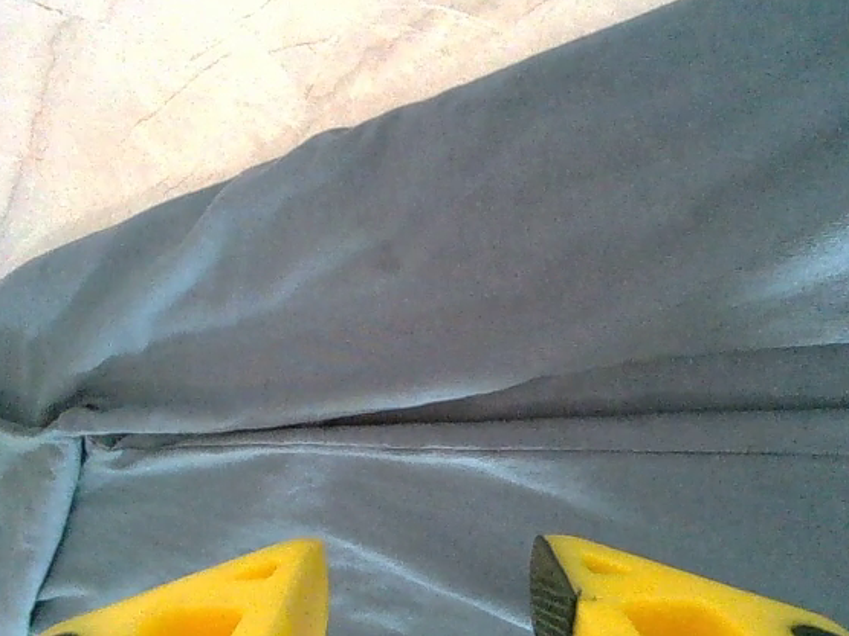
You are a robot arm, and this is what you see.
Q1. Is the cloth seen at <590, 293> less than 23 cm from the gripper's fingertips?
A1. Yes.

